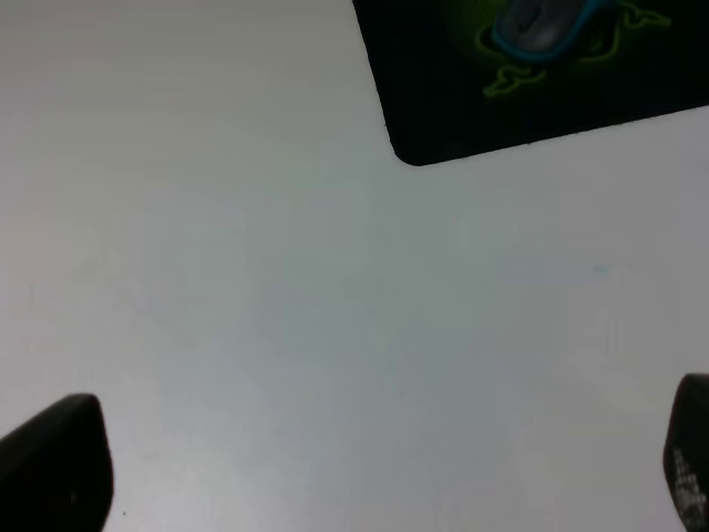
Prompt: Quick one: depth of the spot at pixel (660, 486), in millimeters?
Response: 99 mm

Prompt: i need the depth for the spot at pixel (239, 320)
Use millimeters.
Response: 400 mm

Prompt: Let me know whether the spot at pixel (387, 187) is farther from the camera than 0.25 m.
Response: Yes

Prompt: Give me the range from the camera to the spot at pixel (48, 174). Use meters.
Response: 0.473 m

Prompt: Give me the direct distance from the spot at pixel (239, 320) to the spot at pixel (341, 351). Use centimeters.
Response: 6.6 cm

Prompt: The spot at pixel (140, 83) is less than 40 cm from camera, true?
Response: No

